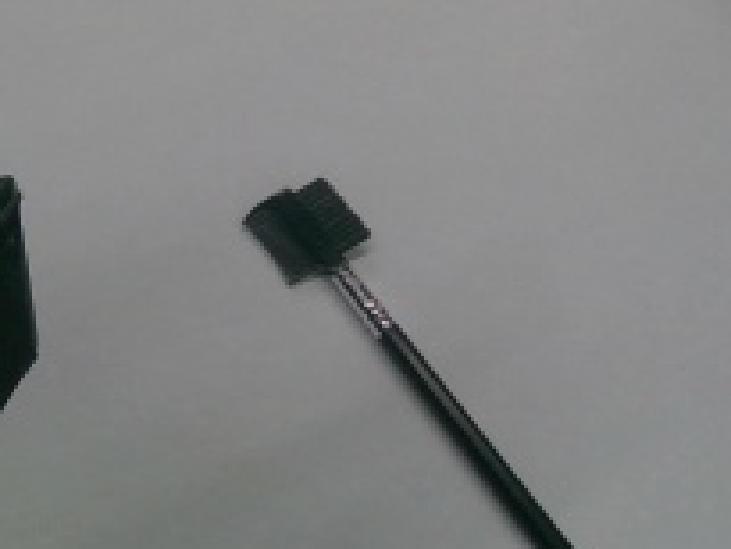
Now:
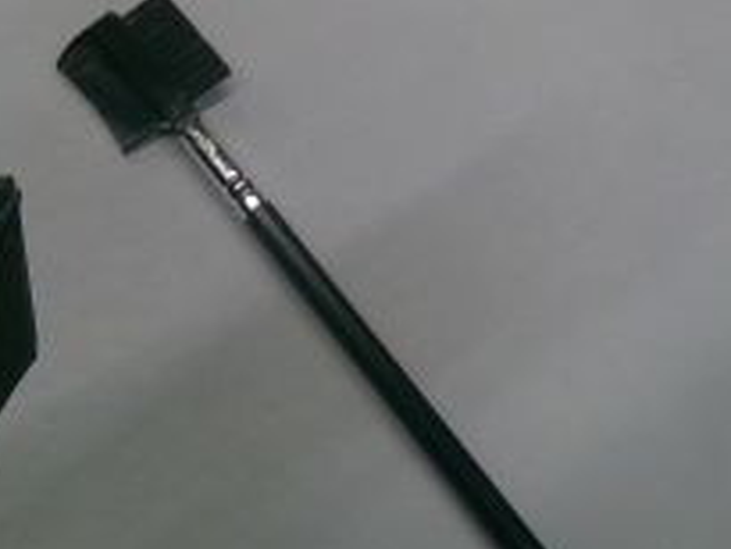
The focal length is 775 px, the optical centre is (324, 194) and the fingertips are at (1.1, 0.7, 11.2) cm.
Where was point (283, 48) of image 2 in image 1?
[410, 222]
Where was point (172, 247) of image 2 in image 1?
[322, 355]
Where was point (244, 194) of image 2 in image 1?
[379, 318]
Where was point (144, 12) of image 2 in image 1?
[310, 190]
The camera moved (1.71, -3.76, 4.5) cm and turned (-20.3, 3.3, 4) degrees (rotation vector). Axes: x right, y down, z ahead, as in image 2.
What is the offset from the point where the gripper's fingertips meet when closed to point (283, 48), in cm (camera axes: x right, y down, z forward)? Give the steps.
In image 1: (410, 222)
Lens distortion: small
With the camera's turn undone = (410, 222) rotated by (20.3, -3.3, -4) degrees = (360, -66)
Disparity in y = -66 - 48 = -114 px
Pixels from centre = -66 - 194 = -260 px
Depth = (focal length * move down - pixels from centre * move ahead) / disparity = (775 * (-3.76) - (-260) * 4.5) / (-114) = (-2914 - (-1170)) / (-114) = -1744 / (-114) = 15.3 cm
Right of the camera = (x - centre x) * depth / focal length = (283 - 324) * 15.3 / 775 = -0.8 cm
Down from the camera = (y - centre y) * depth / focal length = (48 - 194) * 15.3 / 775 = -2.9 cm
From the fingertips = (right, down, depth) - fingertips = (-0.8, -2.9, 15.3) - (1.1, 0.7, 11.2) = (-1.9, -3.6, 4.1) cm
Between the fingers? no
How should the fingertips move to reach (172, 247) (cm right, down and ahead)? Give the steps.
In image 1: (322, 355)
Lens distortion: small
With the camera's turn undone = (322, 355) rotated by (20.3, -3.3, -4) degrees = (279, 79)
Disparity in y = 79 - 247 = -168 px
Pixels from centre = 79 - 194 = -115 px
Depth = (focal length * move down - pixels from centre * move ahead) / disparity = (775 * (-3.76) - (-115) * 4.5) / (-168) = (-2914 - (-517.5)) / (-168) = -2396.5 / (-168) = 14.3 cm
Right of the camera = (x - centre x) * depth / focal length = (172 - 324) * 14.3 / 775 = -2.8 cm
Down from the camera = (y - centre y) * depth / focal length = (247 - 194) * 14.3 / 775 = 1.0 cm
From the fingertips = (right, down, depth) - fingertips = (-2.8, 1.0, 14.3) - (1.1, 0.7, 11.2) = (-3.9, 0.3, 3.1) cm
Between the fingers? no
